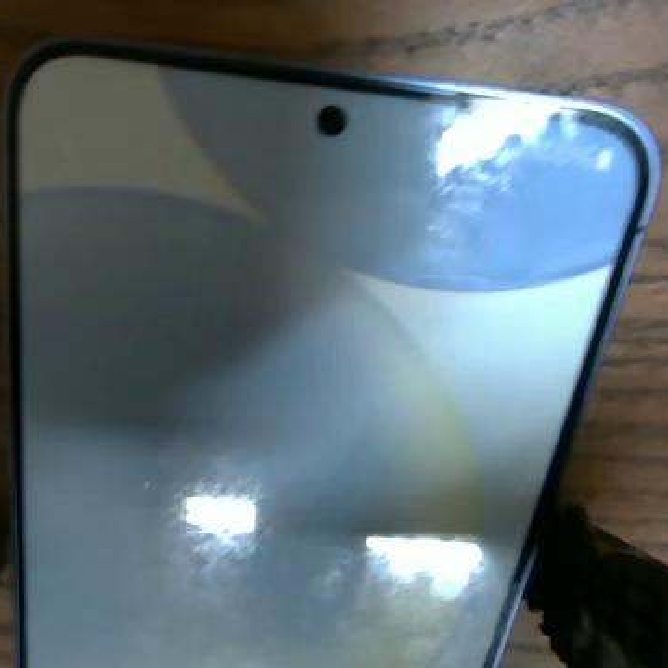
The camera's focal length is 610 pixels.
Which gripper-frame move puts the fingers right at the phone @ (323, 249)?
0.007m to the right, then 0.048m up, then 0.005m forward

